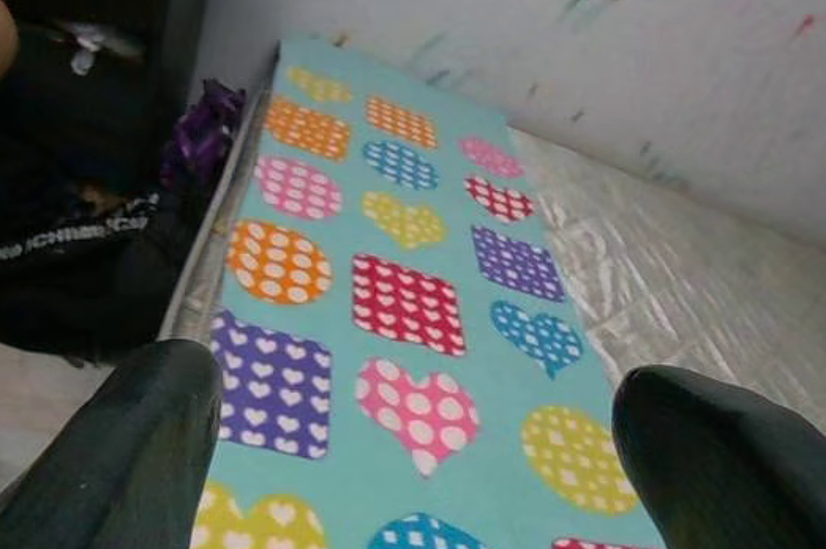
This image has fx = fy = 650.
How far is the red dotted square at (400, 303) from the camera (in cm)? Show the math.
True span ≈ 13.1 cm
Opposite edges: (352, 287), (460, 323)
Span in the image = √((460 − 352)² + (323 − 287)²) = 114 px
Distance = focal length × true span / span in the image = 650 × 13.1 / 114 = 74.7 cm
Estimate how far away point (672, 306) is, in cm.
99.5
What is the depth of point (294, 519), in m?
0.470
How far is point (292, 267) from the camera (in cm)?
69.6
